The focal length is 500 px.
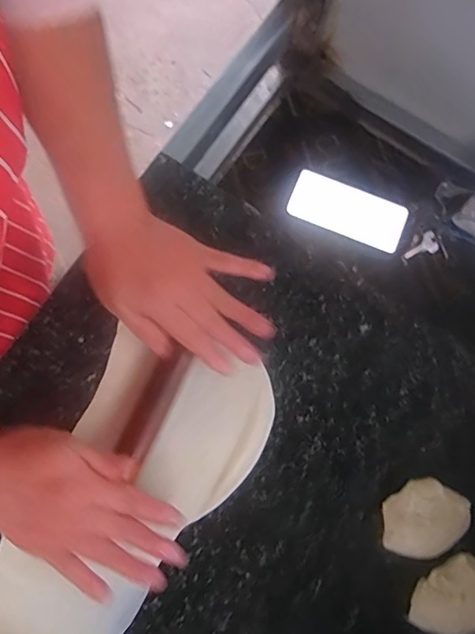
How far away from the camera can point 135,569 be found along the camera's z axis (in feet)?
1.220

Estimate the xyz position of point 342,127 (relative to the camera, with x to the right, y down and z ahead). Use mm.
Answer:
(151, -273, 745)

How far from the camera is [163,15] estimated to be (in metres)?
1.543

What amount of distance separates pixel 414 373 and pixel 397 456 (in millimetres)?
77

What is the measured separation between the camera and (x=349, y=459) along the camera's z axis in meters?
0.434

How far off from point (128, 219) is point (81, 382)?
0.154 meters

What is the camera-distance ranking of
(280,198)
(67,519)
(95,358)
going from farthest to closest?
(280,198), (95,358), (67,519)

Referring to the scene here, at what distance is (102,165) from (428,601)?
0.426 metres

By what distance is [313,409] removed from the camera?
0.444 metres

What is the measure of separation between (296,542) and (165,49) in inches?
58.70

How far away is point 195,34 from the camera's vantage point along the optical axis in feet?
5.005

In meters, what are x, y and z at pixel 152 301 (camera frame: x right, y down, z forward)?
(-0.069, -0.012, 0.402)

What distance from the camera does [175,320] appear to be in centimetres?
40.9

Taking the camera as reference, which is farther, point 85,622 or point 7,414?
point 7,414

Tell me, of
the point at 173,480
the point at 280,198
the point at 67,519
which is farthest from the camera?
the point at 280,198

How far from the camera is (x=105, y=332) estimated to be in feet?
1.492

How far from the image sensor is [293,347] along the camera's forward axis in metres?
0.457

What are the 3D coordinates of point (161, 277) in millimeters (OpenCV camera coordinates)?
(-62, -31, 402)

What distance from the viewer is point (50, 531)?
0.360m

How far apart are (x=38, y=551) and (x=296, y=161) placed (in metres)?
0.586

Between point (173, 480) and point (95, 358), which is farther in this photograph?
point (95, 358)

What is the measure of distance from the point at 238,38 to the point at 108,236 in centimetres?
136.4
